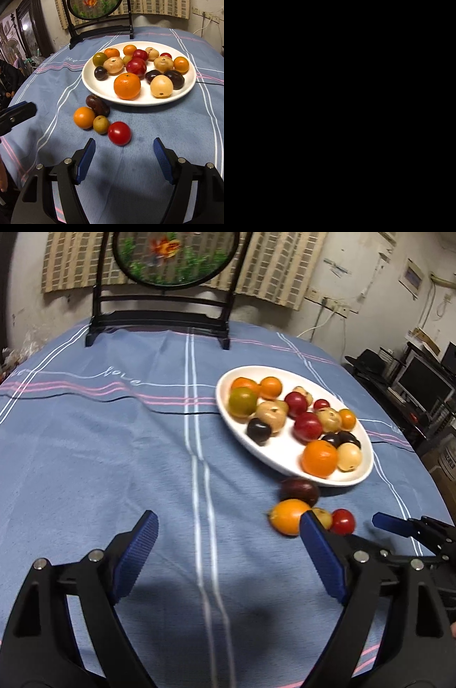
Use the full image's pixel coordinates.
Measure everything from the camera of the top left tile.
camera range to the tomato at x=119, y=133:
13.3 centimeters
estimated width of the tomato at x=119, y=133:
3.1 centimeters
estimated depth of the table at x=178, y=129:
14.5 centimeters
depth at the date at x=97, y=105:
15.3 centimeters
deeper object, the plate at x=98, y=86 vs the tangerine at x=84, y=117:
The plate
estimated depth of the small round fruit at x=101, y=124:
14.4 centimeters
